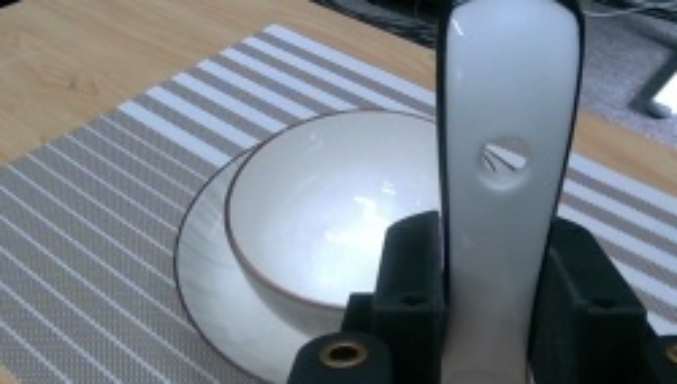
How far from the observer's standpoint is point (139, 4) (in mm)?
540

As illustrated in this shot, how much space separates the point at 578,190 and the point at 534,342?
0.284 m

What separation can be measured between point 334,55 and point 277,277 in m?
0.257

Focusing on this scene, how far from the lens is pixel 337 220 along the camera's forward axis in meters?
0.285

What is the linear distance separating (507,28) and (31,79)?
17.78 inches

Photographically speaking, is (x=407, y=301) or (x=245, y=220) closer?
(x=407, y=301)

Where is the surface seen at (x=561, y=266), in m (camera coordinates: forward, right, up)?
(0.080, 0.032, -0.011)

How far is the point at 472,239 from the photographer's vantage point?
87 millimetres

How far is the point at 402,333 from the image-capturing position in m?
0.074

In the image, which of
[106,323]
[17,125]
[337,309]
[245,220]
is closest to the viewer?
[337,309]

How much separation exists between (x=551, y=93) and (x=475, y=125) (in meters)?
0.011

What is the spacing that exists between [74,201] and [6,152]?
0.070 meters

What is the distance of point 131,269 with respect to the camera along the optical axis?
1.053 ft

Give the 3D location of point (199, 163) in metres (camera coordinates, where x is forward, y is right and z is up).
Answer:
(0.380, -0.083, 0.017)

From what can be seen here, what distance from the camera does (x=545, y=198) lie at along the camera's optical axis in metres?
0.083

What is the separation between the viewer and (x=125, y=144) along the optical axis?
39.8cm

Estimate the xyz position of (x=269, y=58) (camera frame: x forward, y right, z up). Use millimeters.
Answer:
(469, -50, 101)

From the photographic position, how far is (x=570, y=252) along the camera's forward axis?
3.31 inches

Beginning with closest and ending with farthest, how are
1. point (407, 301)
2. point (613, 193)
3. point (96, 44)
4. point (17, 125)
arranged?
point (407, 301)
point (613, 193)
point (17, 125)
point (96, 44)

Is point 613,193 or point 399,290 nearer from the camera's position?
point 399,290

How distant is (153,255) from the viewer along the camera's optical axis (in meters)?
0.327

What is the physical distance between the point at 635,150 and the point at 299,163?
23.5 cm

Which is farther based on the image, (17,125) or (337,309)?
(17,125)
